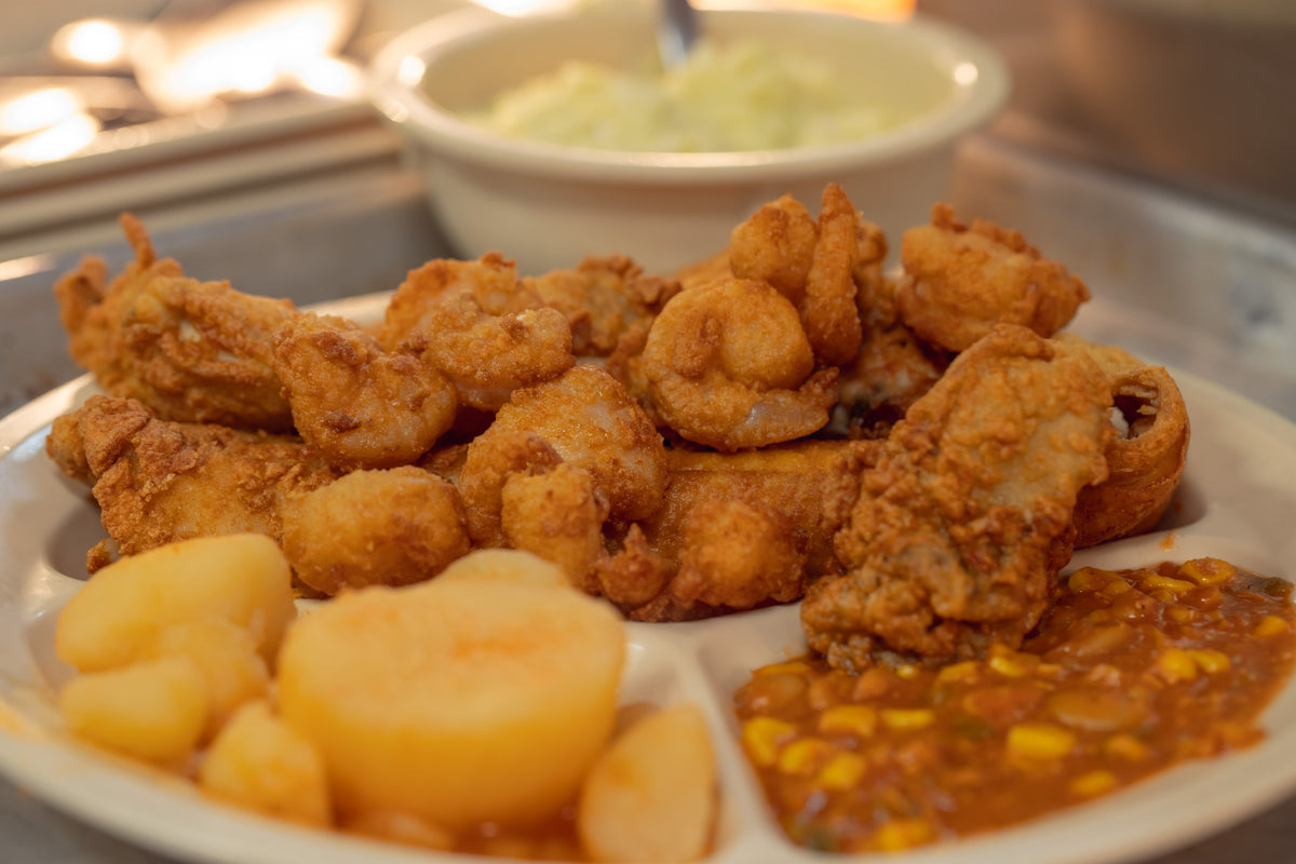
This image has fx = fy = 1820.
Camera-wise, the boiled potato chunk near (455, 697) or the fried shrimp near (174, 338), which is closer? boiled potato chunk
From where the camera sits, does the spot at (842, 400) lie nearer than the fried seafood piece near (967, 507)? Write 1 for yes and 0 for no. 0
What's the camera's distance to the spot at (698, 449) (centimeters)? 35.9
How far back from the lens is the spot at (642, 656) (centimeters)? 31.7
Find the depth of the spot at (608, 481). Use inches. 13.1
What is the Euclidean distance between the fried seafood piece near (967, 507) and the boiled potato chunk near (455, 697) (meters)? 0.098
